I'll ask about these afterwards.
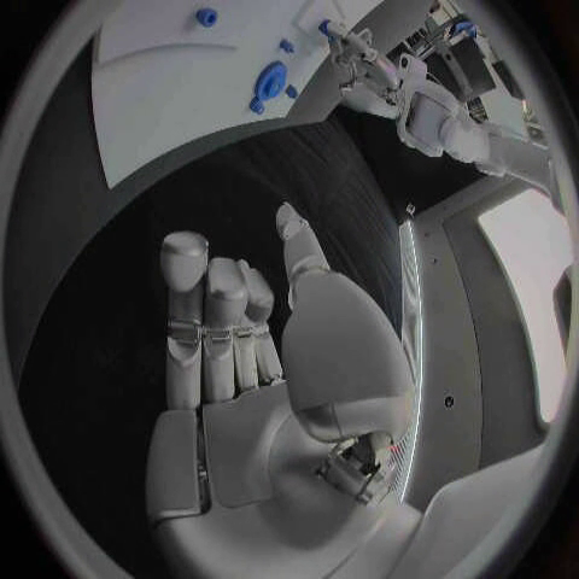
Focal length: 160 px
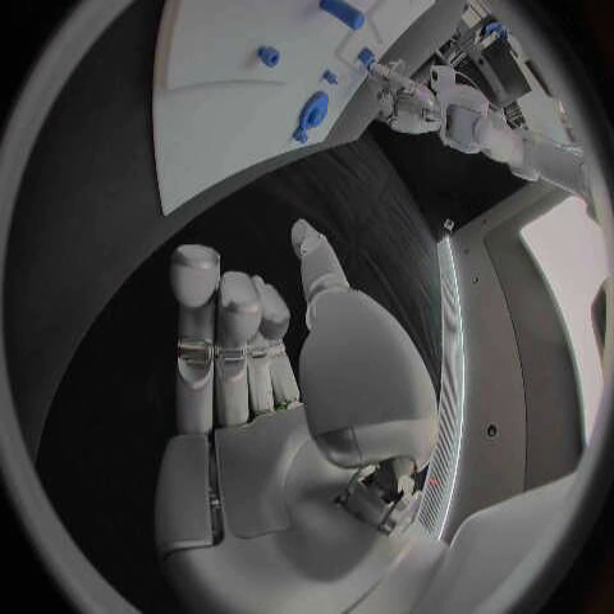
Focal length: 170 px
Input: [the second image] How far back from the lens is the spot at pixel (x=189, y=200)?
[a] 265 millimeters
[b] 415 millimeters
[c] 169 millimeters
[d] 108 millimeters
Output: c
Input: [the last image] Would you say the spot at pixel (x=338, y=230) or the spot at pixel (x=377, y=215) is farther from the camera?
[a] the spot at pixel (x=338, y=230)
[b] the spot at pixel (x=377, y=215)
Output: b
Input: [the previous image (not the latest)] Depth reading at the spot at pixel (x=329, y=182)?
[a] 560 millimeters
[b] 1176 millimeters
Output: b
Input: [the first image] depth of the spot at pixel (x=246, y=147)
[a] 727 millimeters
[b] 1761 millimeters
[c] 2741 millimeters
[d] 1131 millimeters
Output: a
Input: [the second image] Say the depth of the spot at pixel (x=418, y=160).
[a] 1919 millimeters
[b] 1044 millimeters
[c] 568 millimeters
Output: a
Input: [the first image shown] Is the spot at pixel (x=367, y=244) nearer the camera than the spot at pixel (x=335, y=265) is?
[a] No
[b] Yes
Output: a
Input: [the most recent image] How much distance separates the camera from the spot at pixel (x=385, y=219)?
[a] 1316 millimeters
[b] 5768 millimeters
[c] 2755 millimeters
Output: a
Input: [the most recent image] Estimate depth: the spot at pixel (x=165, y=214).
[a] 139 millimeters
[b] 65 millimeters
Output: a
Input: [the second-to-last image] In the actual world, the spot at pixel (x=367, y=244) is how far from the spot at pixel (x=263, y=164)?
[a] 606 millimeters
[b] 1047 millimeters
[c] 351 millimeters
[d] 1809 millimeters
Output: b
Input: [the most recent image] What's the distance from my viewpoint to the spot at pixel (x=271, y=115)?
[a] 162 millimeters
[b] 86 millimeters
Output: a
